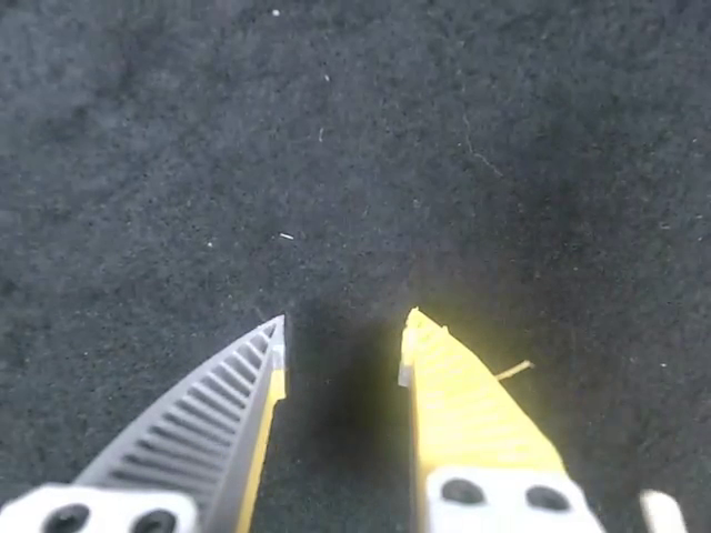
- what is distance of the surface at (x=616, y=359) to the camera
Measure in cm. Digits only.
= 15.0
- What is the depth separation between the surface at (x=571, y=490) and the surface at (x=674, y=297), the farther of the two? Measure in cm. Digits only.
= 7.2
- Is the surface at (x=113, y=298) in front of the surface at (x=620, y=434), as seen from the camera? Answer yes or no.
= Yes
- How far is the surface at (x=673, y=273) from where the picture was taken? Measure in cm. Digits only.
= 14.4
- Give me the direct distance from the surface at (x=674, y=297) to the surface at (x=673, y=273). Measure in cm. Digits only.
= 0.7
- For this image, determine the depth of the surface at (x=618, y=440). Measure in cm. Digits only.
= 15.8
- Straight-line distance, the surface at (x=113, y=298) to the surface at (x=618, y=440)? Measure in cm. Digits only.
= 15.4
